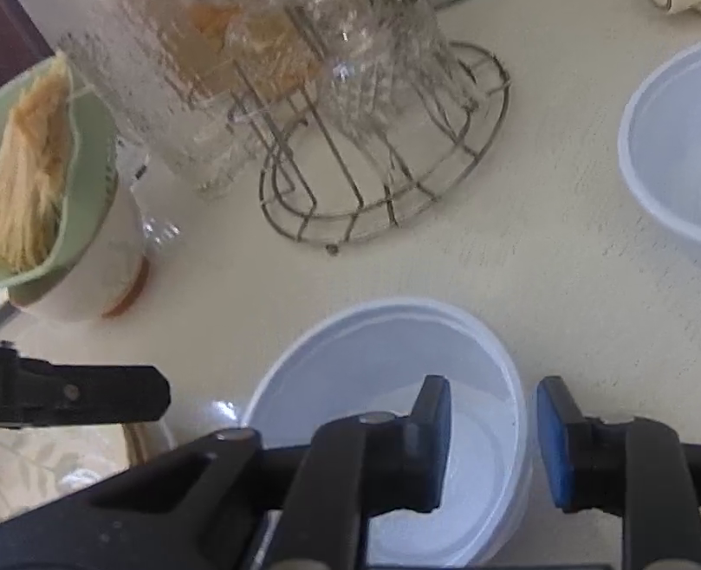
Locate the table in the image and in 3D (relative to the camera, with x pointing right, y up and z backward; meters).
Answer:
[566, 238], at (0.096, 0.021, -0.275)

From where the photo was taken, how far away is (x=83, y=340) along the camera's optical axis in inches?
17.58

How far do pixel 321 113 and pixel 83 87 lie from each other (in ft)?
0.532

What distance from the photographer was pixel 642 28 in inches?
12.76

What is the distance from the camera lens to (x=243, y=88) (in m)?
0.382

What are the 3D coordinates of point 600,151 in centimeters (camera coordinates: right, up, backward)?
(12.1, 6.6, -29.2)

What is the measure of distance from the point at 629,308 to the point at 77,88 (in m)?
0.327

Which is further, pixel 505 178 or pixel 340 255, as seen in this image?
pixel 340 255

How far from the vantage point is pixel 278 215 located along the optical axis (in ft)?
1.300

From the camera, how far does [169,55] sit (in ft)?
1.310

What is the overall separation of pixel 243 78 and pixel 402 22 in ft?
0.428

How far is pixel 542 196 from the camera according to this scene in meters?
0.296

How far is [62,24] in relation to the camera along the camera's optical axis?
0.513m

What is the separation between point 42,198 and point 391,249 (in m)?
0.204

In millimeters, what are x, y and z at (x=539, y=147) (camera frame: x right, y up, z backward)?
(96, 71, -314)

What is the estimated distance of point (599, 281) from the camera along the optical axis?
254mm

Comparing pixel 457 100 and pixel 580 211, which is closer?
pixel 580 211

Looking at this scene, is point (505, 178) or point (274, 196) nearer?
point (505, 178)
